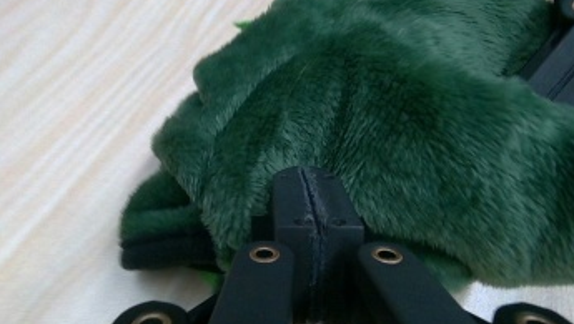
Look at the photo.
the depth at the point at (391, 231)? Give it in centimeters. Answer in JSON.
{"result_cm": 8.6}
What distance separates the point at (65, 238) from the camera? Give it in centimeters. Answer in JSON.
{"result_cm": 13.7}
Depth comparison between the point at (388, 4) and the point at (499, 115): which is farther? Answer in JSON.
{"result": "point at (388, 4)"}
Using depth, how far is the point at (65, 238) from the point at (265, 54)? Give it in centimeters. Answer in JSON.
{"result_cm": 10.5}
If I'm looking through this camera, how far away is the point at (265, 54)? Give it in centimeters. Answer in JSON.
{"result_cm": 11.9}
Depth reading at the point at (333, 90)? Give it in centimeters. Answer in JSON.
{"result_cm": 11.0}
